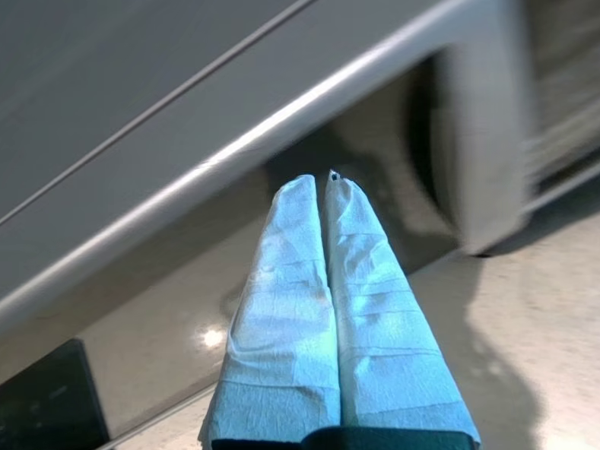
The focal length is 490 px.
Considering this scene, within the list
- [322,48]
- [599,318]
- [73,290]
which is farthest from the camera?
[599,318]

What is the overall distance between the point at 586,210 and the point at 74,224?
1.150 ft

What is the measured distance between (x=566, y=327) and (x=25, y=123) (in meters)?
0.351

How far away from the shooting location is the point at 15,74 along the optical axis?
6.68 inches

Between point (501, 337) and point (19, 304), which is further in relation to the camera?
point (501, 337)

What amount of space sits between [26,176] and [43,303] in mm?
42

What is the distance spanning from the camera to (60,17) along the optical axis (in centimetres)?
16.9

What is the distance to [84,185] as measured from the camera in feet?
0.477

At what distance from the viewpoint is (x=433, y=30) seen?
0.409 ft

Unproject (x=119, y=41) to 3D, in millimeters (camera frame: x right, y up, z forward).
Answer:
(-59, 60, 156)

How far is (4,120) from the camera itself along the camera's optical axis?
16.5 centimetres

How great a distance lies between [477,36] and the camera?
0.131 m

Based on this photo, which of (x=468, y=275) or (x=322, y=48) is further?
(x=468, y=275)

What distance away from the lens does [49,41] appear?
16.8 cm

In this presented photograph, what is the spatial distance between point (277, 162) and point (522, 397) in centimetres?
29.4

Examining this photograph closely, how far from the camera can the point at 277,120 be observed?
13.0 centimetres

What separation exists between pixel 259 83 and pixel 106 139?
0.051 m

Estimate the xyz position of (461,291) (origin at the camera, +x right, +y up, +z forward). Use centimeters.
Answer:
(11.9, -4.9, 37.7)

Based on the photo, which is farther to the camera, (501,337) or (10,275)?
(501,337)

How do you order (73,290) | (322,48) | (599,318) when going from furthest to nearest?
(599,318) → (73,290) → (322,48)

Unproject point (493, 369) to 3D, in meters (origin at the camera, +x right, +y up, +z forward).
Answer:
(0.136, -0.102, 0.356)

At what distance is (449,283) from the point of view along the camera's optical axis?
0.380m
